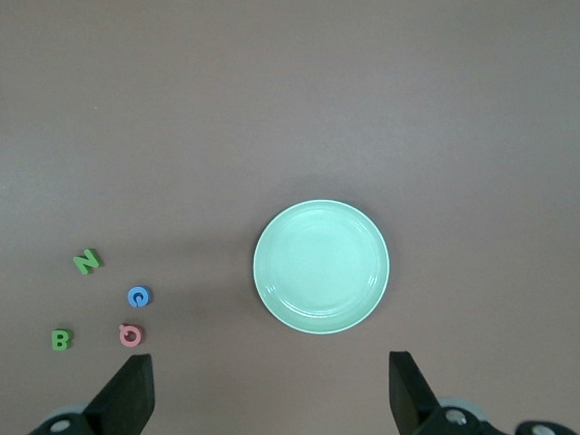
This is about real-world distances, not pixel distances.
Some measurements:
If I drew a straight line from point (297, 77) to point (306, 230), how long would it be? Answer in a sentence.
A straight line from point (297, 77) to point (306, 230) would be 8.9 inches long.

From where this photo was taken, how far away is point (306, 230)? Answer in a sentence.
The picture puts point (306, 230) at a depth of 23.6 inches.

Estimate the real-world distance between point (492, 95) and point (222, 266). Answer in a sentence.
The actual distance between point (492, 95) and point (222, 266) is close to 18.8 inches.

What's the distance from my viewpoint to point (222, 266)? Answer in a sentence.
From where the picture was taken, point (222, 266) is about 23.9 inches away.

Please report the distance between the lens and point (492, 95). Answer in a sentence.
Point (492, 95) sits 23.0 inches from the camera.

Depth reading at point (572, 236)? Answer in a sentence.
The distance between the lens and point (572, 236) is 23.5 inches.

Say the depth of point (297, 77). Answer in a sentence.
In this image, the depth of point (297, 77) is roughly 23.1 inches.

